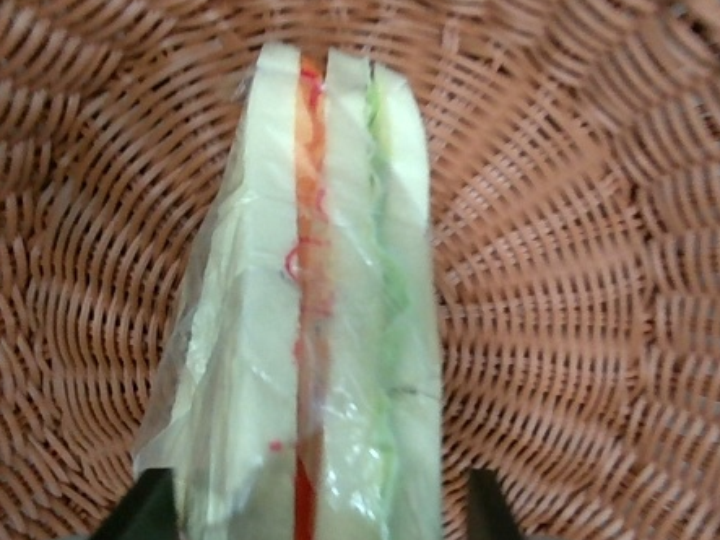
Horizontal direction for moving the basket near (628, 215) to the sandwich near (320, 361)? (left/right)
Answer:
left
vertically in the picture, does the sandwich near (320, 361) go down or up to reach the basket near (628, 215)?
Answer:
up
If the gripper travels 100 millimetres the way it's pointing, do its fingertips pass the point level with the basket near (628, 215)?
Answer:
yes
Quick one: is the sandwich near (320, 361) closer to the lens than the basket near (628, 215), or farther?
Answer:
closer
